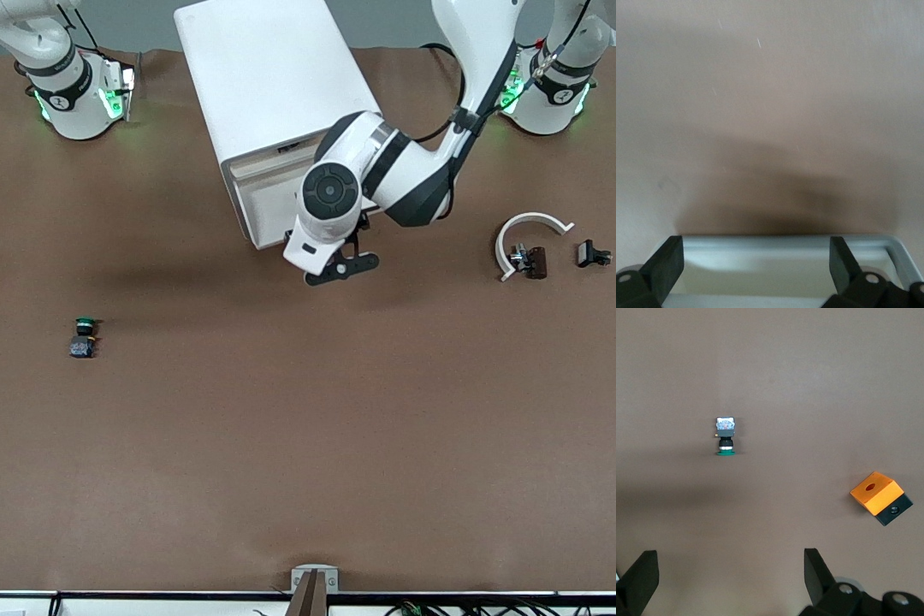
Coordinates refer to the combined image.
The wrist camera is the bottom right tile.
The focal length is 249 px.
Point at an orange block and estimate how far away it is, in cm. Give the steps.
Position in the image: (881, 497)
Edge pixels: (864, 479), (899, 514)
Apparent size = √((899 - 864)² + (514 - 479)²) = 49 px
Physical size ≈ 9.5 cm
Distance from the camera = focal length × physical size / apparent size = 249 × 9.5 / 49 = 48.3 cm
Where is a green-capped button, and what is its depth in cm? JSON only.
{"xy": [726, 439], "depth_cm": 50.7}
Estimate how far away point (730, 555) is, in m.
0.587
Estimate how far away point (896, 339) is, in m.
0.481
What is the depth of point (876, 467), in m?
0.536
